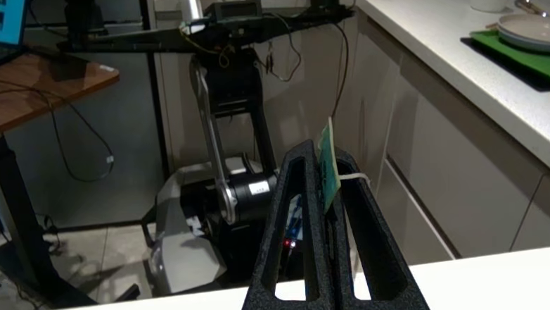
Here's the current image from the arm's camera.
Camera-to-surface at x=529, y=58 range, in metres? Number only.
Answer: 0.97
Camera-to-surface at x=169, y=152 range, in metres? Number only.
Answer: 1.75
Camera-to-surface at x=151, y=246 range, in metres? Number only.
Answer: 1.40
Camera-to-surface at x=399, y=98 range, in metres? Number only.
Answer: 1.30
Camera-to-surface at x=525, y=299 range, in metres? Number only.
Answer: 0.45
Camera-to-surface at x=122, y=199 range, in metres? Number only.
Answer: 1.78
